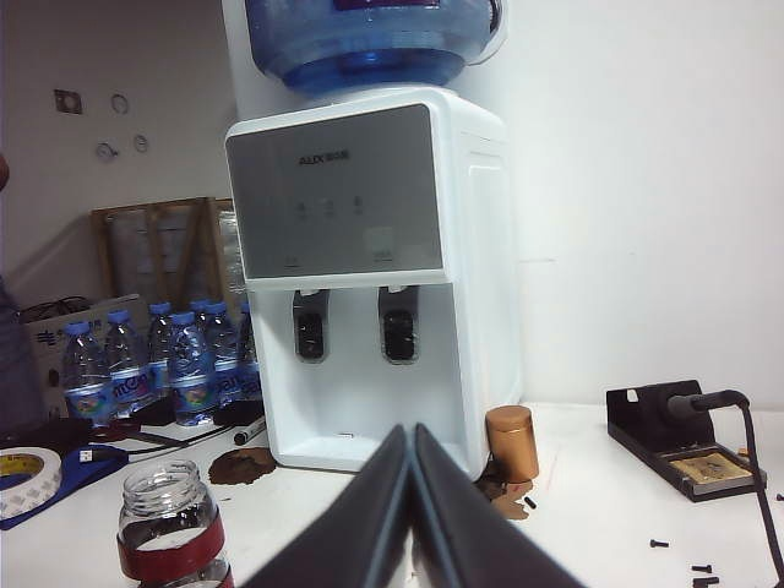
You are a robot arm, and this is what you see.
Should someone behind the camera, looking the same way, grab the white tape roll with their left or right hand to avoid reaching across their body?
Left.
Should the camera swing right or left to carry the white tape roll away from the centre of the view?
Right.
